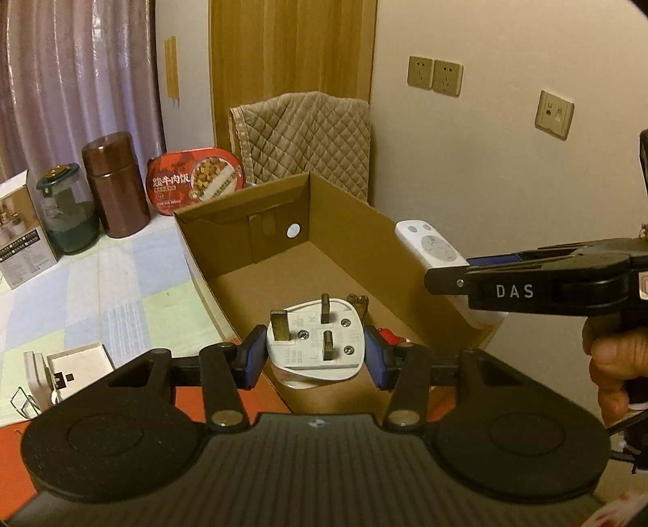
The distance between the lens and the white plug @ (x=316, y=345) is 13.7 cm.
Of the surface at (x=539, y=276) and the surface at (x=509, y=157), the one farther from the camera is the surface at (x=509, y=157).
Depth comparison of the surface at (x=321, y=258) and the surface at (x=478, y=285): the farther is the surface at (x=321, y=258).
Looking through the camera, the surface at (x=521, y=61) is about 45.3 cm away.
In terms of distance to the camera, between the surface at (x=150, y=183) and the surface at (x=188, y=362) the larger belongs to the surface at (x=150, y=183).
